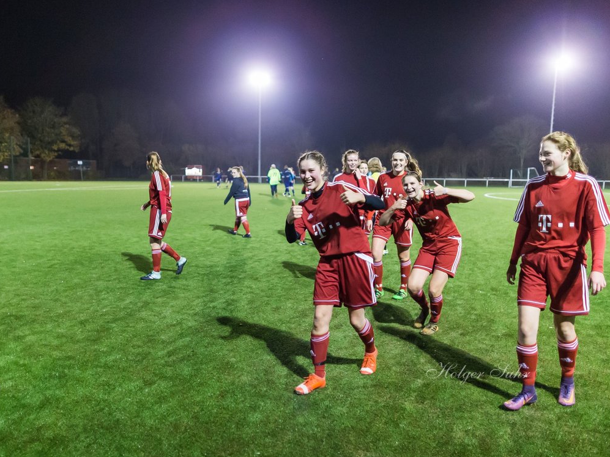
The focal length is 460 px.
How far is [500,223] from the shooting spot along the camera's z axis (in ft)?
52.8

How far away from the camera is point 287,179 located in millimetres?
32680

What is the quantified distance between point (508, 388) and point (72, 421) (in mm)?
3741

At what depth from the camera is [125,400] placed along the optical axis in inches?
150

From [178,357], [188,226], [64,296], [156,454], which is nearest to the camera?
[156,454]

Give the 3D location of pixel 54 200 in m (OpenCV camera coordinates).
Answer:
(-13.06, -1.48, 23.34)

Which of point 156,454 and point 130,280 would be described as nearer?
point 156,454

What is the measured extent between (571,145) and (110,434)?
13.9ft

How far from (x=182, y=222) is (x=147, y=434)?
13.2 meters

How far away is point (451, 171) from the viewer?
6628 centimetres

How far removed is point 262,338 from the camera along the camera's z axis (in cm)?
538

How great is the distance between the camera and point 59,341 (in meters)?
5.09

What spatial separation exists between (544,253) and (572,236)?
9.4 inches

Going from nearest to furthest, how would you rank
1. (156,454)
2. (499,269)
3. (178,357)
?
(156,454) < (178,357) < (499,269)

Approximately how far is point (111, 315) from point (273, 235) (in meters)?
7.84

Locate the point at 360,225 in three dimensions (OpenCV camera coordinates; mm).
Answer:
(496, -28, 4202)

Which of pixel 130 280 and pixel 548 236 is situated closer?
pixel 548 236

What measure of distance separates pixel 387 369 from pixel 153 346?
2569mm

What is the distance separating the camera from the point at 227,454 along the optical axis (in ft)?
10.2

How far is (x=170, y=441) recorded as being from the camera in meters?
3.25

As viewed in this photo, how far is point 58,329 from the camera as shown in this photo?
5458 millimetres

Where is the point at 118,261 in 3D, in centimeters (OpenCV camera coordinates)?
(-394, 69, 947)
